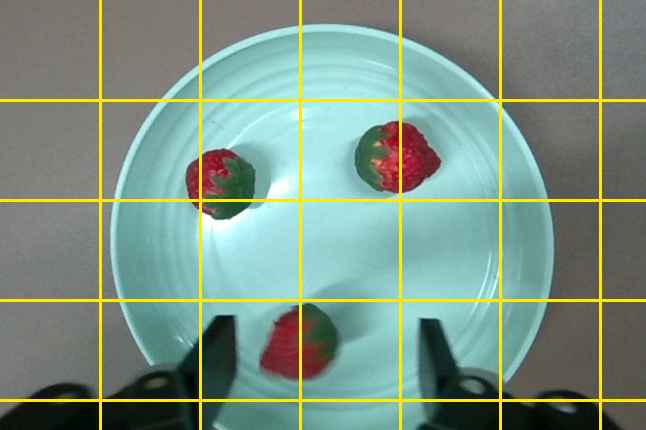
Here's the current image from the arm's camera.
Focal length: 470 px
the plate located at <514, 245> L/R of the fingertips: right
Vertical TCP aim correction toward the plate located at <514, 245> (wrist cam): up
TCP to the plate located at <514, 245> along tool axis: 48 mm
